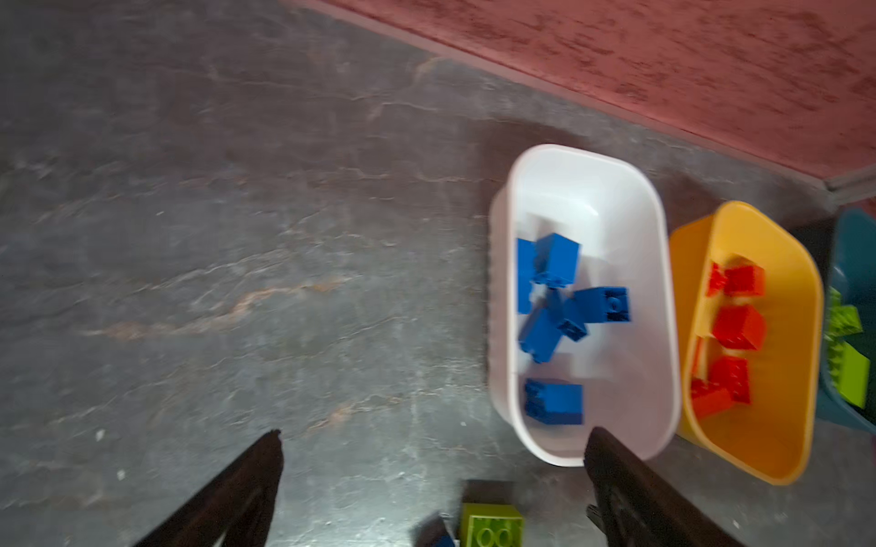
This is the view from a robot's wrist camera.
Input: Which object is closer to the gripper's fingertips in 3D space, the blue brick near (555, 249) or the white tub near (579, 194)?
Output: the blue brick
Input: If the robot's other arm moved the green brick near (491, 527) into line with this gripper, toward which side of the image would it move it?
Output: left
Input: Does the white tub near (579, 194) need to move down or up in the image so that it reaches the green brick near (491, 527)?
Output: down
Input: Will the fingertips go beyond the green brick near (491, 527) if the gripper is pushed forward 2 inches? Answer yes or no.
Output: no
